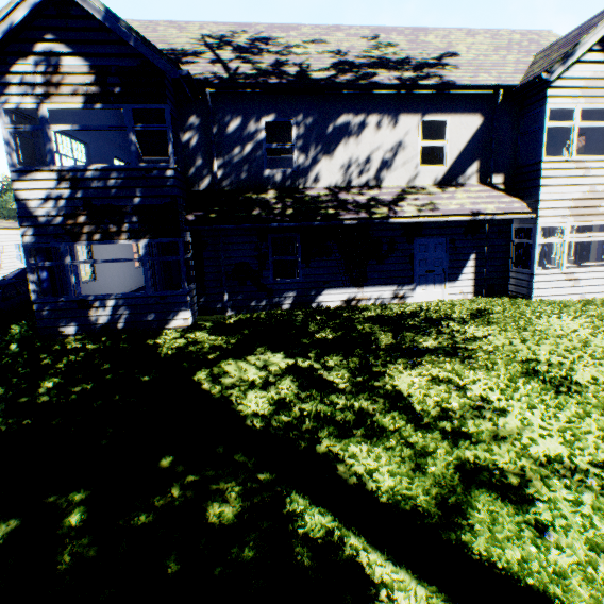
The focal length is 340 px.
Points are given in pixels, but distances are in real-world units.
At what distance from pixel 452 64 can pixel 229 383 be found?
42.1 ft

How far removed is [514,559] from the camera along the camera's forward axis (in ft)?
11.4

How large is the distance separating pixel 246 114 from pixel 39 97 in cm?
522

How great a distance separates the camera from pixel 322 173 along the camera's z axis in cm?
1068

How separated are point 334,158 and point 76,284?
847 cm

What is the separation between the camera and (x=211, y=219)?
9578 mm

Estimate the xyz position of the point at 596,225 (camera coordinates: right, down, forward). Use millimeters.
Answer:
(11632, -3009, 12984)

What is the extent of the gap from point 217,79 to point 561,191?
1109 cm

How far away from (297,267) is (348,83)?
5847mm

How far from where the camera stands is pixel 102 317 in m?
9.92

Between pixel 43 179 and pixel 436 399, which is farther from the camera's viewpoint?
pixel 43 179

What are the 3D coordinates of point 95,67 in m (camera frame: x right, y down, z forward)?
(-5.27, -6.00, 8.59)

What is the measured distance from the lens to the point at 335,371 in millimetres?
7136

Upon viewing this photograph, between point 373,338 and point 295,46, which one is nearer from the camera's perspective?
point 373,338

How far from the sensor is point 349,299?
38.1 feet

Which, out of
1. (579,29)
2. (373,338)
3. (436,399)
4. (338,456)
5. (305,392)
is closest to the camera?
(338,456)

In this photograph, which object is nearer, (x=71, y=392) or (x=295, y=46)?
(x=71, y=392)

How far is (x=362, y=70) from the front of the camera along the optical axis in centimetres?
1069

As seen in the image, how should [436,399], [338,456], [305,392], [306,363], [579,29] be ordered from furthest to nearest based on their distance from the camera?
[579,29]
[306,363]
[305,392]
[436,399]
[338,456]

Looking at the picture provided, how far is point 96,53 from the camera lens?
8532 millimetres

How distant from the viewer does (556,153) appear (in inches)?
573

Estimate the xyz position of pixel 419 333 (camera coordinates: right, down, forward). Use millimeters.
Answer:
(3116, 819, 8942)

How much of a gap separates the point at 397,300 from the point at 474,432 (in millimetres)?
6897
